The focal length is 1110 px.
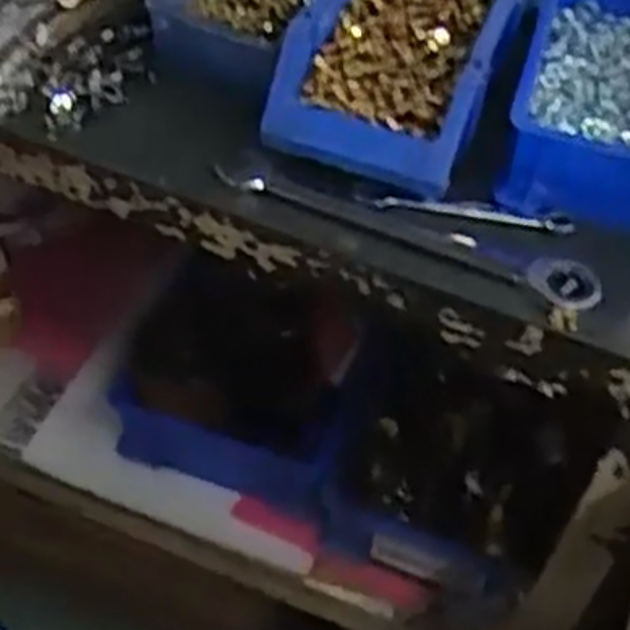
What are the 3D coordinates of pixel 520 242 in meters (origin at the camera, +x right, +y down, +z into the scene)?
(0.124, -0.044, 0.669)

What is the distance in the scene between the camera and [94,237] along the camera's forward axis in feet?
3.64

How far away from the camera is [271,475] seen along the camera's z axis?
0.95 m

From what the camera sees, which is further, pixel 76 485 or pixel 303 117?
pixel 76 485

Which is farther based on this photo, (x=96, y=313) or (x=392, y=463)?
(x=96, y=313)

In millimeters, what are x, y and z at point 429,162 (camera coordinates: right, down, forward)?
(67, -89, 650)

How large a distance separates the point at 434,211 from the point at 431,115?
56 mm

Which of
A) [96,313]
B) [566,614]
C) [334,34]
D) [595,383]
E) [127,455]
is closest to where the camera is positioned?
[595,383]

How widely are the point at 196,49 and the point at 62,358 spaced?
1.491 feet

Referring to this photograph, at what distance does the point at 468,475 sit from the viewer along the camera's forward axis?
3.134 feet

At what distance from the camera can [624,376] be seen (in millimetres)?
592

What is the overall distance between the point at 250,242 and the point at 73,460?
0.44 metres

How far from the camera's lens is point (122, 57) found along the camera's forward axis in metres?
0.70

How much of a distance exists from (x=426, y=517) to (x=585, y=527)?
29.3 centimetres

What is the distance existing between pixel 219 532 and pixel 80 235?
1.105 feet

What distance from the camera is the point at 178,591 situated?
4.185 feet

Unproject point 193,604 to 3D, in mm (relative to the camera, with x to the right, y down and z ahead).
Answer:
(-141, 336, 1284)

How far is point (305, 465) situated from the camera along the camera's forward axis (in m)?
0.93

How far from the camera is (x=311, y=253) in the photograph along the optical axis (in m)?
0.63

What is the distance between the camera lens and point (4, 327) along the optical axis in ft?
3.52

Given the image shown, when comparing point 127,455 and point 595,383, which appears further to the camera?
point 127,455

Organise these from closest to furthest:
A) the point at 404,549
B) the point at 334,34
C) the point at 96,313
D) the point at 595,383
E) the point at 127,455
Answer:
the point at 595,383 < the point at 334,34 < the point at 404,549 < the point at 127,455 < the point at 96,313

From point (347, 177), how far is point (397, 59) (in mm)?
86
